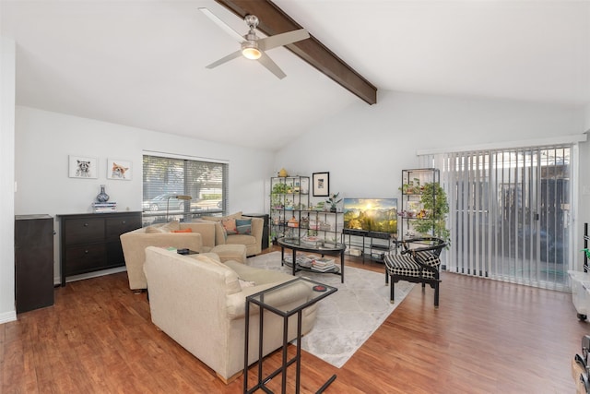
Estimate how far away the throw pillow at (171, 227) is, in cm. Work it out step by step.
Endpoints: (162, 229), (179, 223)
True size ≈ 29.1 cm
Size in pixels = √((179 - 162)² + (229 - 223)²) = 18 px
Focal length ≈ 260 px
Distance = focal length × true size / size in pixels = 260 × 29.1 / 18 = 420.3 cm
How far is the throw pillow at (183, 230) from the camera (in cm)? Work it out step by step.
Endpoints: (172, 231), (192, 230)
True size ≈ 33.4 cm
Size in pixels = √((192 - 172)² + (231 - 230)²) = 20 px
Distance = focal length × true size / size in pixels = 260 × 33.4 / 20 = 434.2 cm
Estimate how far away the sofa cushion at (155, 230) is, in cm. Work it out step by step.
Endpoints: (145, 231), (164, 231)
True size ≈ 27.2 cm
Size in pixels = 164 - 145 = 19 px
Distance = focal length × true size / size in pixels = 260 × 27.2 / 19 = 372.2 cm
